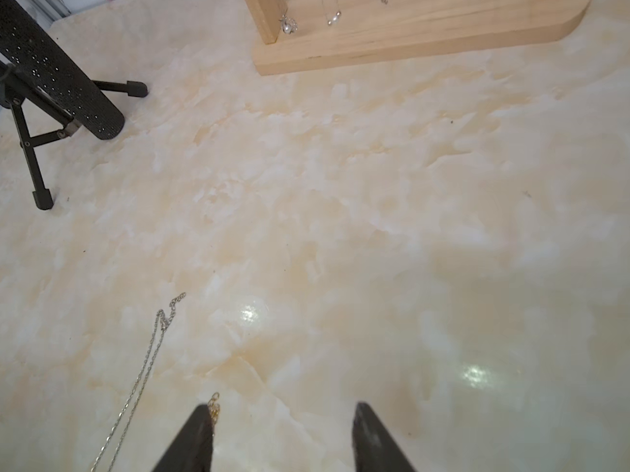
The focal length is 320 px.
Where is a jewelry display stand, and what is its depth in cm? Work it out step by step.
Position in the image: (458, 6)
Opposite edges: (253, 18), (581, 18)
Span in the image = 581 - 253 = 328 px
True span ≈ 23.0 cm
Depth = focal length × true span / span in the image = 320 × 23.0 / 328 = 22.4 cm
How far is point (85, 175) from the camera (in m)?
0.368
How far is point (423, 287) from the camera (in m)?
0.185
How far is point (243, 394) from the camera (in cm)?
20.4
